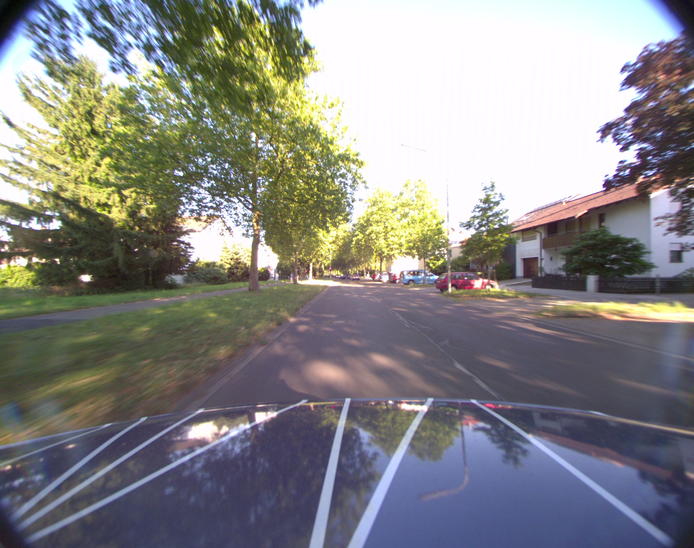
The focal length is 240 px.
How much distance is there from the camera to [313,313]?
1062 centimetres

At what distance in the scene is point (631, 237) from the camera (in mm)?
16692

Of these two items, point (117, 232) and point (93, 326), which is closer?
point (93, 326)

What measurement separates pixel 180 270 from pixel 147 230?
466cm

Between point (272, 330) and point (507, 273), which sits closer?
point (272, 330)

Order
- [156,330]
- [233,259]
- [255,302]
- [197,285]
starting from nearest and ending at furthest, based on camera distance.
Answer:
[156,330], [255,302], [197,285], [233,259]

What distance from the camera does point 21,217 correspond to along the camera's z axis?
17274 mm

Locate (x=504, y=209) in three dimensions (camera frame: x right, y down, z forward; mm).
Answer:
(8820, -3777, 13773)

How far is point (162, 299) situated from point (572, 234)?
2974cm

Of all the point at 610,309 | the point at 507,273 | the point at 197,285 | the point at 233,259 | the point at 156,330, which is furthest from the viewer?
the point at 233,259

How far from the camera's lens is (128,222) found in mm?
20864

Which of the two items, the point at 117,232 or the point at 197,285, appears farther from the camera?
the point at 197,285

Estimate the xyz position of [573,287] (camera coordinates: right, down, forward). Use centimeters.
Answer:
(1449, 71, 1567)

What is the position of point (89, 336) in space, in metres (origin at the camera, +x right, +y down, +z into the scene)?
(-6.04, 1.39, 5.67)

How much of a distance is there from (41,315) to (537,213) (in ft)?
136

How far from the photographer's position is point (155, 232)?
24.3 m

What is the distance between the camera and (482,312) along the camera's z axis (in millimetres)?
9500

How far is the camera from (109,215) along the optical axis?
21.8m

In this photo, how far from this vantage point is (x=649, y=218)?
15735 mm

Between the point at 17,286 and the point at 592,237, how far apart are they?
47.8 m

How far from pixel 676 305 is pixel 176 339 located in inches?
672

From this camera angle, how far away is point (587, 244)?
15.1 meters

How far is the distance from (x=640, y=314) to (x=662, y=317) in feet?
1.78
